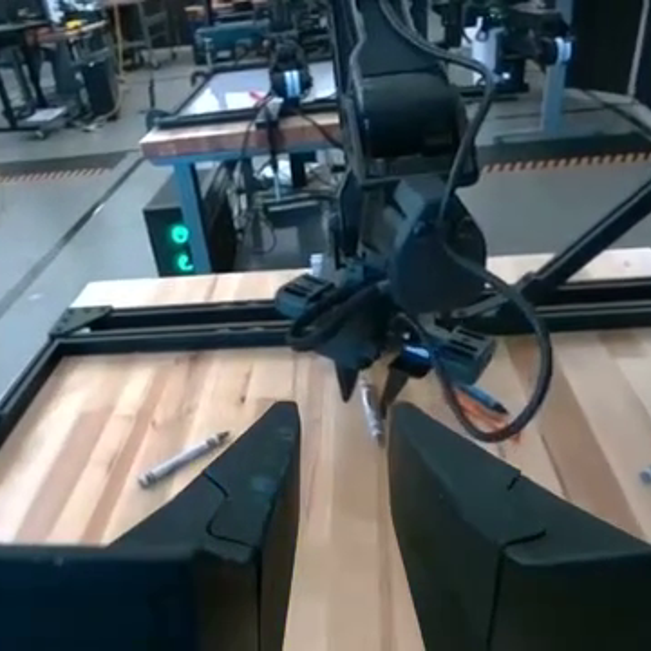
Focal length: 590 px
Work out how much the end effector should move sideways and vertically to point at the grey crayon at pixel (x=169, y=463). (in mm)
left: 120 millimetres, down: 226 millimetres
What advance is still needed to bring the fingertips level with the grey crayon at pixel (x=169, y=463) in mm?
341 millimetres
